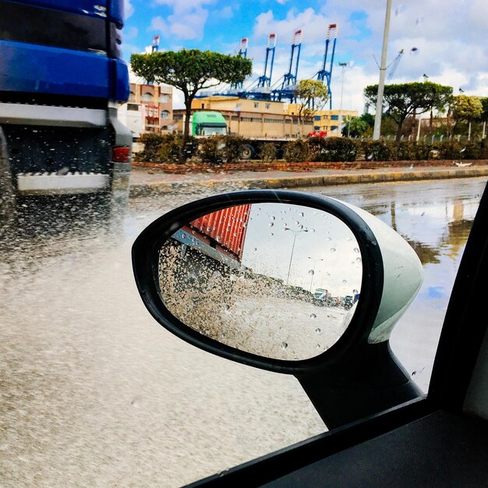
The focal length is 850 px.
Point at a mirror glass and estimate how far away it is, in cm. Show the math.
Position in the image: (263, 277)
Opposite edges: (159, 270), (360, 287)
Apparent span = √((360 − 159)² + (287 − 270)²) = 202 px
Physical span ≈ 16.3 cm
Distance = focal length × physical span / apparent span = 850 × 16.3 / 202 = 68.6 cm
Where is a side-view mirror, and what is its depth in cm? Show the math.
Position in the image: (287, 291)
Opposite edges: (144, 230), (420, 391)
Apparent span = √((420 − 144)² + (391 − 230)²) = 320 px
Physical span ≈ 25.5 cm
Distance = focal length × physical span / apparent span = 850 × 25.5 / 320 = 67.7 cm
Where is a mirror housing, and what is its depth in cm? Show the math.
Position in the image: (361, 333)
Opposite edges: (146, 228), (422, 394)
Apparent span = √((422 − 146)² + (394 − 228)²) = 322 px
Physical span ≈ 24.8 cm
Distance = focal length × physical span / apparent span = 850 × 24.8 / 322 = 65.5 cm
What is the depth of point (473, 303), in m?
0.63
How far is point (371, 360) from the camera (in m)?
0.65
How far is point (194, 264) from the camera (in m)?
0.74
